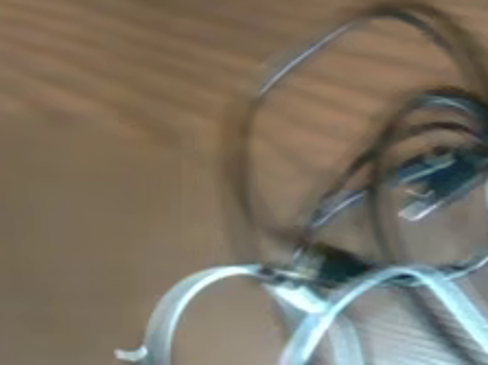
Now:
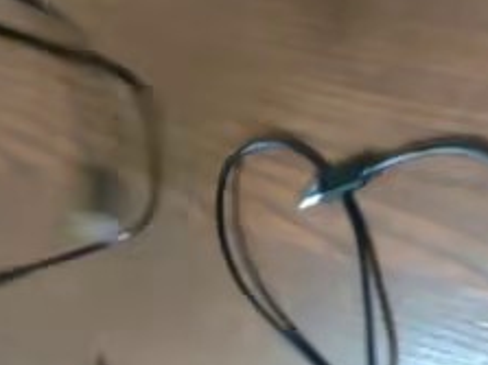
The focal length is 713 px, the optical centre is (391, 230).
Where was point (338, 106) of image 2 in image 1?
[462, 30]
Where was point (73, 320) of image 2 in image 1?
[117, 292]
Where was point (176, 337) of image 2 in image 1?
[247, 309]
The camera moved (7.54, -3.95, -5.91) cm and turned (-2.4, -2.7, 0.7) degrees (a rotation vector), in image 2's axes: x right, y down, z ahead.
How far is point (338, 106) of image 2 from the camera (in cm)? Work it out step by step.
In image 1: (462, 30)
Lens distortion: small
Without the rotation = (462, 30) rotated by (2.4, 2.7, -0.7) degrees = (495, -5)
Disparity in x = 495 − 338 = 157 px
Pixels from centre = 495 − 391 = 104 px
Depth = (focal length × move right − pixels from centre × move ahead) / disparity = (713 × 7.54 − 104 × (-5.91)) / 157 = (5376.02 − (-614.64)) / 157 = 5990.66 / 157 = 38.2 cm
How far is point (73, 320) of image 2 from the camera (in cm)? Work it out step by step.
In image 1: (117, 292)
Lens distortion: small
Without the rotation = (117, 292) rotated by (2.4, 2.7, -0.7) degrees = (156, 264)
Disparity in x = 156 − 73 = 83 px
Pixels from centre = 156 − 391 = -235 px
Depth = (focal length × move right − pixels from centre × move ahead) / disparity = (713 × 7.54 − (-235) × (-5.91)) / 83 = (5376.02 − 1388.85) / 83 = 3987.17 / 83 = 48.0 cm
